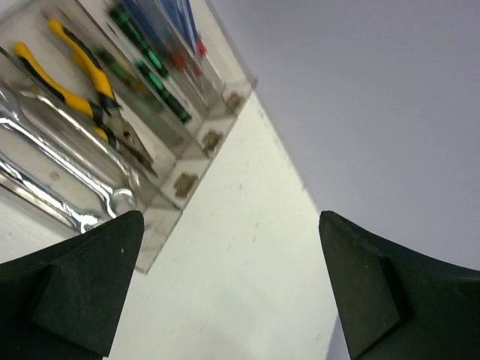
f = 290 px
Which side of the silver open-end wrench located at (13,120), left or right from the camera's view, can a gripper come in from sideways with no risk of bumping the pliers located at (112,127)? Answer: left
If you push the silver open-end wrench located at (13,120) sideways from its right side, as seen from the camera, does it move toward the gripper or away from the gripper? Answer: away from the gripper
